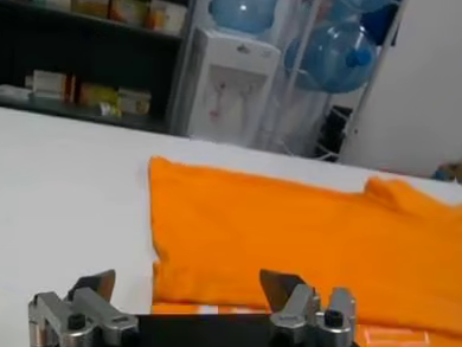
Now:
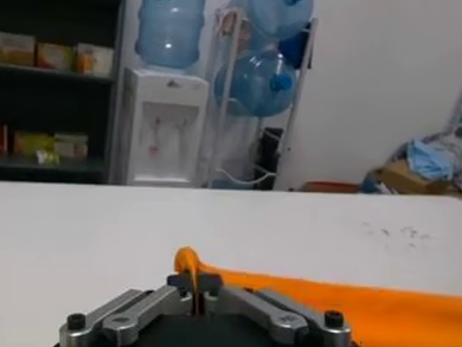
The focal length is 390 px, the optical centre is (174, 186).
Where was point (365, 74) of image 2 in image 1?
[456, 57]
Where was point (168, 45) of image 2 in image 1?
[243, 7]
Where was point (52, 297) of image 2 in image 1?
[106, 224]
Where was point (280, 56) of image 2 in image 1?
[361, 29]
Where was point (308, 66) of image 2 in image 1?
[392, 43]
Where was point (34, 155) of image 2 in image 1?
[98, 107]
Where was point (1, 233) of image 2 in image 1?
[65, 163]
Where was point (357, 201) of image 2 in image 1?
[423, 186]
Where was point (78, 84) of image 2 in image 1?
[147, 40]
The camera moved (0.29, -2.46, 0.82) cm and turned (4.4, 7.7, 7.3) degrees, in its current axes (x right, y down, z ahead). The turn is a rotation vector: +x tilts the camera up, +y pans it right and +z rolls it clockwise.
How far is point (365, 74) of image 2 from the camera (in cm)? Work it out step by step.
In image 1: (456, 57)
Lens distortion: small
With the camera's turn undone = (456, 57) rotated by (-4.4, -7.7, -7.3) degrees = (363, 70)
Parallax in y = 70 - 74 = -4 px, too small to triangulate
Depth ≈ 212.9 cm
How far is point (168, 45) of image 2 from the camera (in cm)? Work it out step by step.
In image 1: (243, 7)
Lens distortion: small
With the camera's turn undone = (243, 7) rotated by (-4.4, -7.7, -7.3) degrees = (168, 40)
Parallax in y = 40 - 45 = -5 px, too small to triangulate
Depth ≈ 154.6 cm
